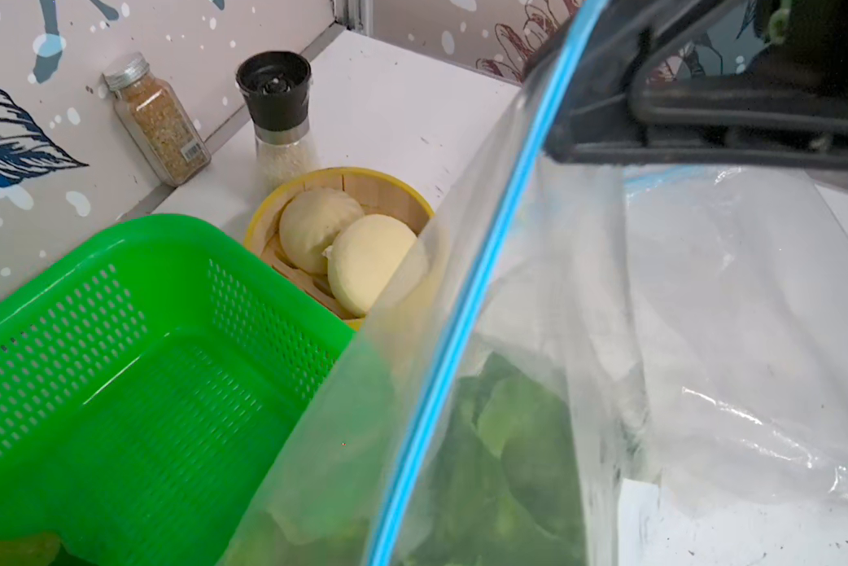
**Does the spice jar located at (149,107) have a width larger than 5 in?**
nope

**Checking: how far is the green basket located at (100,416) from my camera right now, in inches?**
approximately 17 in

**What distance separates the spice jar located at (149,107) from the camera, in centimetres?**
approximately 53 cm

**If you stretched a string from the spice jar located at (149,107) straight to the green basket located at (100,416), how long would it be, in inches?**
approximately 11 in

